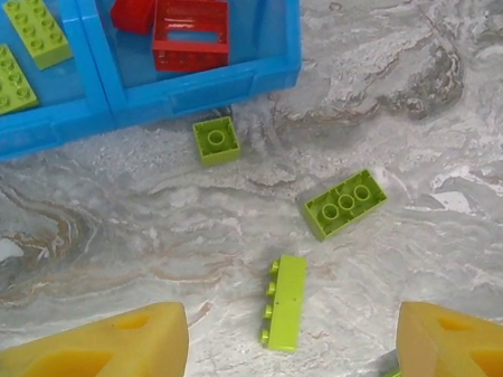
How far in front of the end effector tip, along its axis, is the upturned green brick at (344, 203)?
About 24.2cm, forward only.
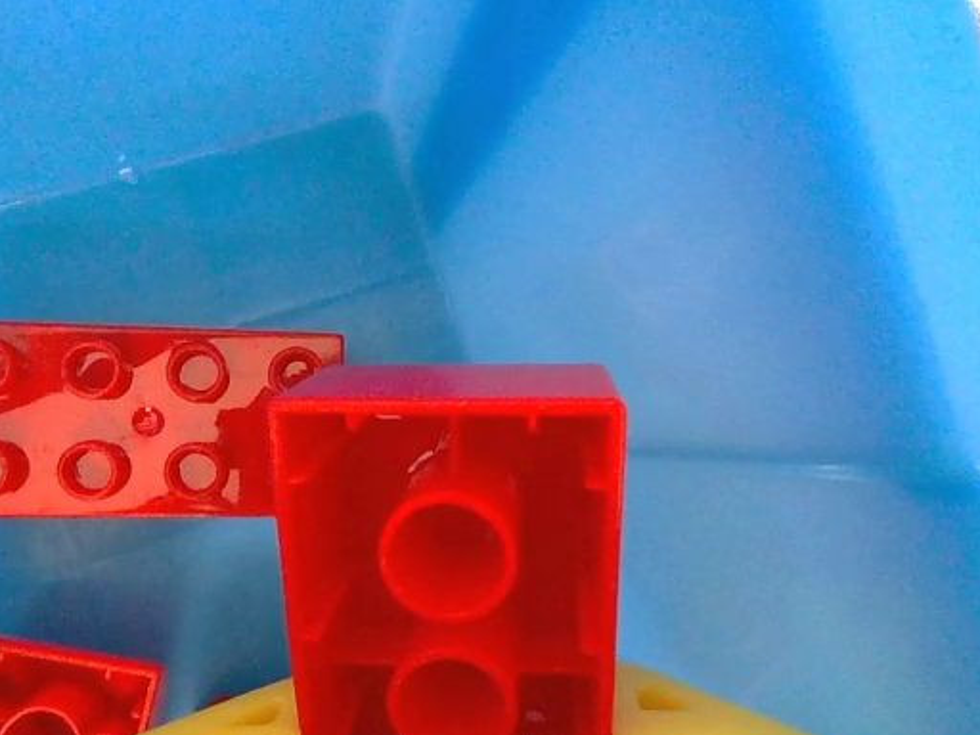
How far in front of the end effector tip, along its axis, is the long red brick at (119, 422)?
About 4.3cm, forward only.
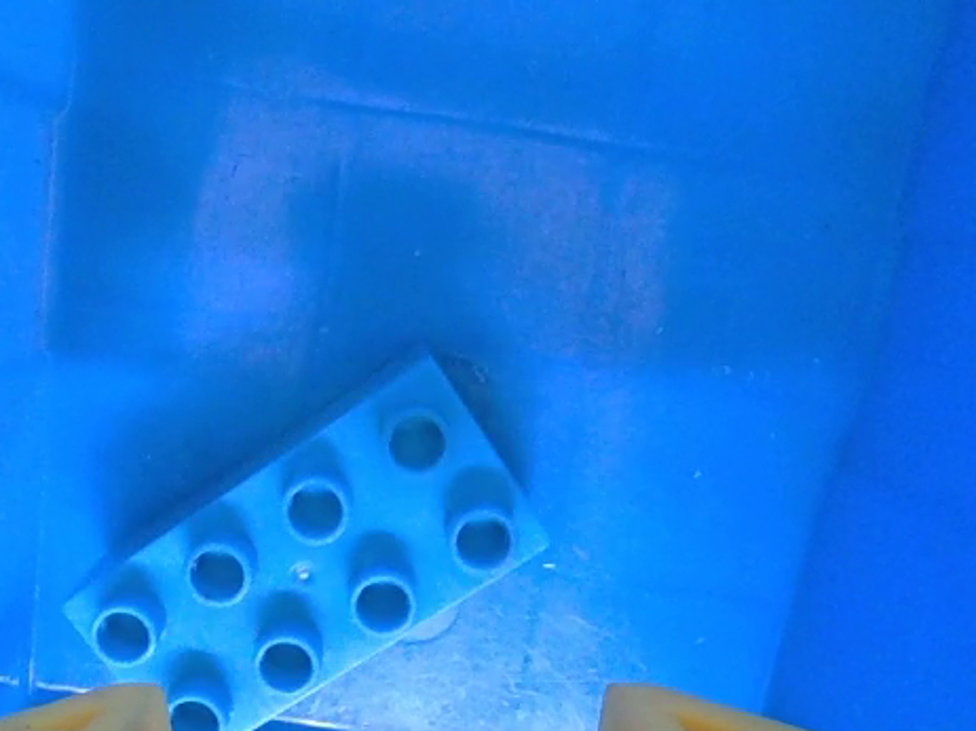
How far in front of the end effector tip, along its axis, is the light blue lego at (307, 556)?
About 2.5cm, forward only.
